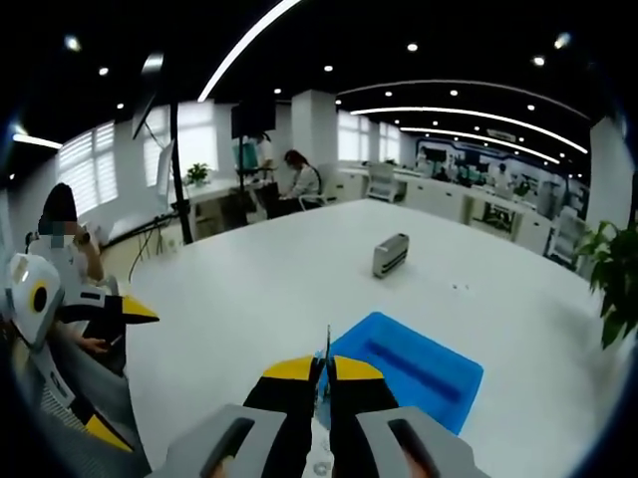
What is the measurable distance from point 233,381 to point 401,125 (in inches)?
270.56

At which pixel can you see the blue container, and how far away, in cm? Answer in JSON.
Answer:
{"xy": [409, 373], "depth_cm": 22.2}

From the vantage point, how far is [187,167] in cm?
332.9

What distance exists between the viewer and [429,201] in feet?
7.707

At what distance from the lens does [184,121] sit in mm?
2897

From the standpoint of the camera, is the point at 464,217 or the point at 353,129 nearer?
the point at 464,217

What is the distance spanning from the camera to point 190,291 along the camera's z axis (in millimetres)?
382

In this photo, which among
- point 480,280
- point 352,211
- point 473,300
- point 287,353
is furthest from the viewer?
point 352,211

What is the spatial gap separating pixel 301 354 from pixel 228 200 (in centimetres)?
256.9

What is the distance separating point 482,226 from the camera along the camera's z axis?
330.7cm

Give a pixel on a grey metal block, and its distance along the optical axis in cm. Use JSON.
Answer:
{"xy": [391, 254], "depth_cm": 42.1}

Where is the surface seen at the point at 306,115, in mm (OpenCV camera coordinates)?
(-297, -2738, 3466)

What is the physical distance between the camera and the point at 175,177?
2.151ft

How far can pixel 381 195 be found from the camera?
114.11 inches

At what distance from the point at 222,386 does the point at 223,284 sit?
243mm

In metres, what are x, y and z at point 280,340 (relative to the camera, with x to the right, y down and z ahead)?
(-0.060, 0.125, 0.286)

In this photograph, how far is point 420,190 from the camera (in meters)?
2.405

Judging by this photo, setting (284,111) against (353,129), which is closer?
(284,111)

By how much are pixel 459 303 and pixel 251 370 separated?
379 millimetres
